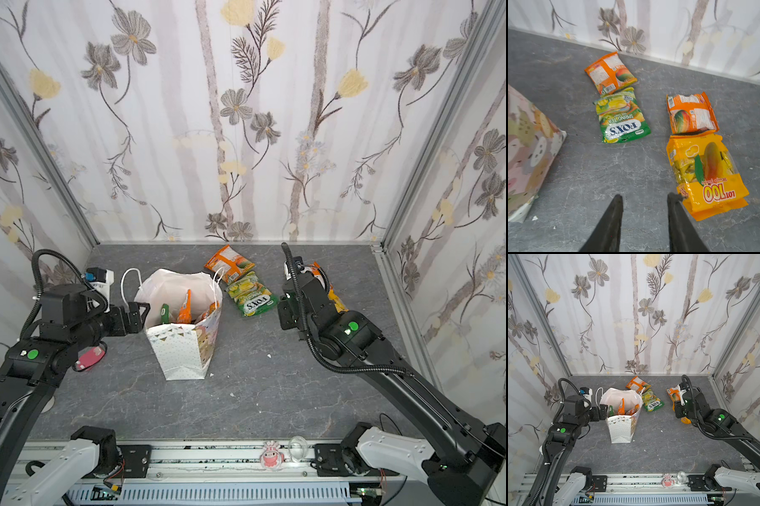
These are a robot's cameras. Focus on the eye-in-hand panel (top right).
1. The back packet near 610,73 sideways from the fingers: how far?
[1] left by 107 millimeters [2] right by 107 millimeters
[1]
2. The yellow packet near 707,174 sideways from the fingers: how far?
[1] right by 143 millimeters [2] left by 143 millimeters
[1]
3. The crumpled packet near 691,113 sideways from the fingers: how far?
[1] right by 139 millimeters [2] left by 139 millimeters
[1]
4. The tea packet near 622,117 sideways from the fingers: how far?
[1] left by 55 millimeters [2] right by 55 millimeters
[1]
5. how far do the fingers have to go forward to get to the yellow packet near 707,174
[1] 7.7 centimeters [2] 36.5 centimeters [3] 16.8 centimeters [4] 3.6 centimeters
[3]
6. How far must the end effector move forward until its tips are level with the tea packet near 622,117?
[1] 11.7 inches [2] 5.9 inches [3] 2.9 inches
[1]
